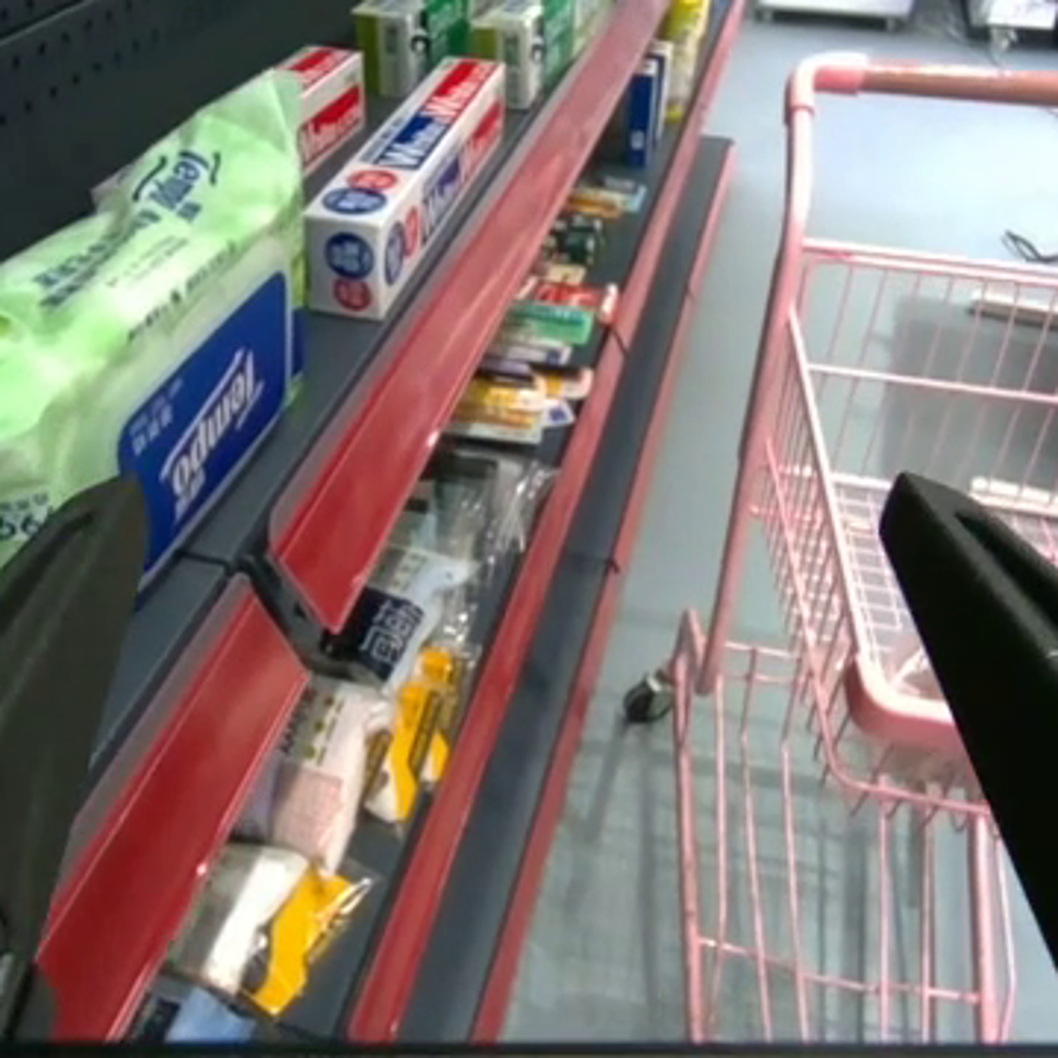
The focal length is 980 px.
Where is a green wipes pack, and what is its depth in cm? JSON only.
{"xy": [92, 368], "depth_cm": 23.5}
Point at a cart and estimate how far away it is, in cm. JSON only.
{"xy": [877, 909], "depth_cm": 117.6}
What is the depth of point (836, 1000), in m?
1.096
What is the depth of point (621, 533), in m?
1.462
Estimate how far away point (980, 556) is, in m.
0.110
